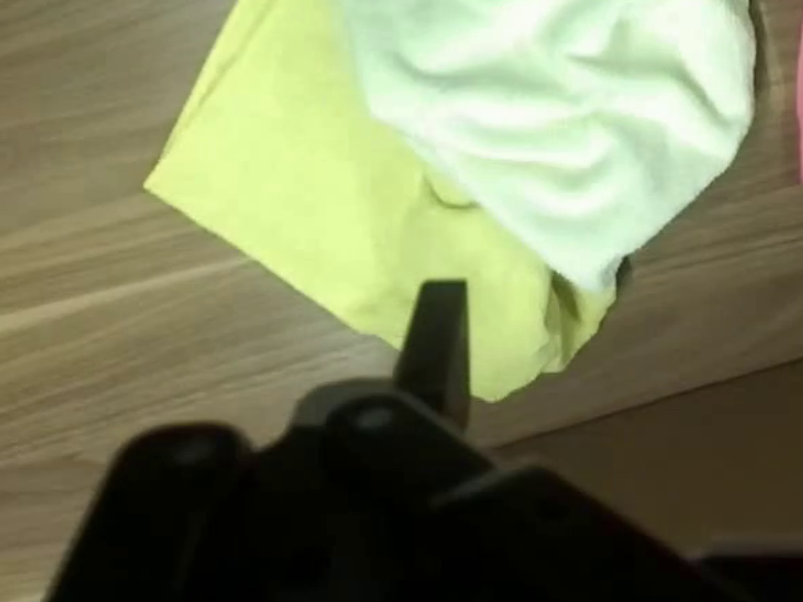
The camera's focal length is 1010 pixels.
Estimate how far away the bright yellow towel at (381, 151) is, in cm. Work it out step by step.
Actual span ≈ 21.4 cm
Opposite edges: (218, 41), (608, 305)
Span in pixels = sqrt((608 - 218)^2 + (305 - 41)^2) = 471 px
Depth = focal length * actual span / span in pixels = 1010 * 21.4 / 471 = 45.9 cm
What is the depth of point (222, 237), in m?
0.490
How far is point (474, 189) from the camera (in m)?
0.411
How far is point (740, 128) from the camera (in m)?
0.415
